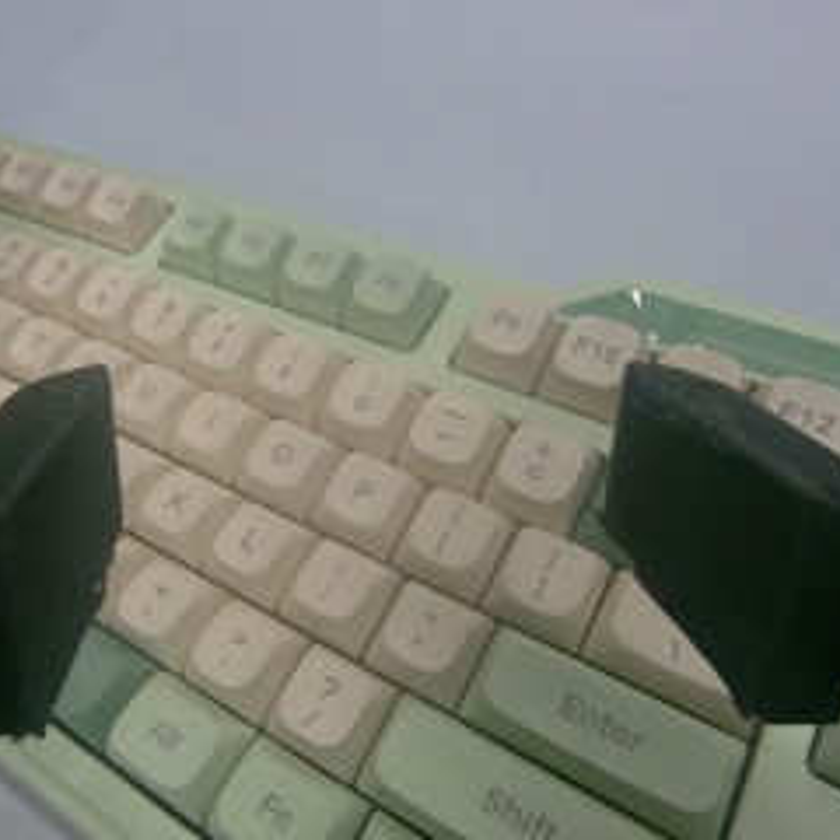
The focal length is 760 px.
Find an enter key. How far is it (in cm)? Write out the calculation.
Position in the image: (603, 722)
Edge pixels: (580, 786), (629, 689)
Apparent size = √((629 - 580)² + (786 - 689)²) = 109 px
Actual size ≈ 1.7 cm
Depth = focal length × actual size / apparent size = 760 × 1.7 / 109 = 11.9 cm
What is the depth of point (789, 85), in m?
0.239
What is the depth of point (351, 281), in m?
0.173
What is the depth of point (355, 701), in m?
0.126
